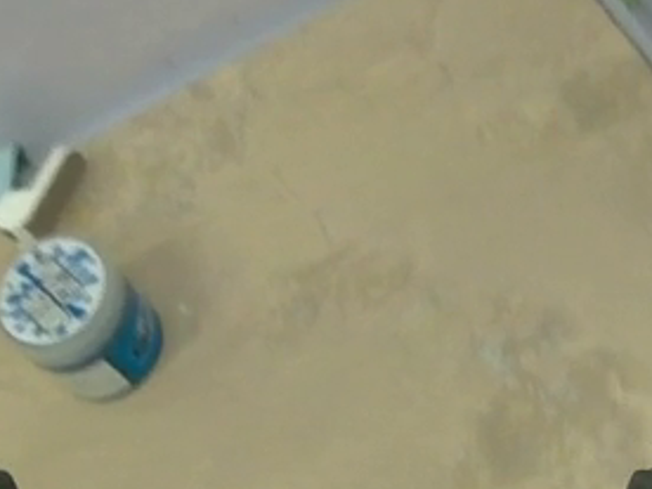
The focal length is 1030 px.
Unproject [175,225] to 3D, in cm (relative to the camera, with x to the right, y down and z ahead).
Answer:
(-8.6, -0.9, 59.8)

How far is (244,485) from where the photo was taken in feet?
1.66

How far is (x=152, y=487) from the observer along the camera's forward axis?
0.52m

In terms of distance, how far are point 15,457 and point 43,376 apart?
4.8cm

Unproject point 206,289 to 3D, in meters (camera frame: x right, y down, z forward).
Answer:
(-0.066, 0.026, 0.571)

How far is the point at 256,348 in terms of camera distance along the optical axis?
0.55 meters

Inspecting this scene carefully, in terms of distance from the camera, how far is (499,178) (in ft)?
1.84

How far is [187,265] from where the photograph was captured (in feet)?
1.91

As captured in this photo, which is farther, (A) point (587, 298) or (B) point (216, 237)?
(B) point (216, 237)

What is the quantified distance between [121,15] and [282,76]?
0.324 ft

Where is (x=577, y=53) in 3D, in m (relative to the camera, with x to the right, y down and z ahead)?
(0.140, -0.104, 0.588)

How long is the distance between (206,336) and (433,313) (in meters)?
0.12

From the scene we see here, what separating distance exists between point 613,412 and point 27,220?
0.34 metres

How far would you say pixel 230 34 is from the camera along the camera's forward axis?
0.64 m

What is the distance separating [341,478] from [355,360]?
6.3cm

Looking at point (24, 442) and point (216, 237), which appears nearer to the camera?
point (24, 442)

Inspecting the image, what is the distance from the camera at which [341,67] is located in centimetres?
62.5

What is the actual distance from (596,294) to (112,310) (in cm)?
24.0

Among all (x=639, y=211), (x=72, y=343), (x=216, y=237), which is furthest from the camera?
(x=216, y=237)

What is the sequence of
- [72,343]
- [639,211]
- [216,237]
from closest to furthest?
[72,343]
[639,211]
[216,237]

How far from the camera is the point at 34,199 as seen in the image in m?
0.60

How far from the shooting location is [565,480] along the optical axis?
18.51 inches

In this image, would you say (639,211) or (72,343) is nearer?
(72,343)
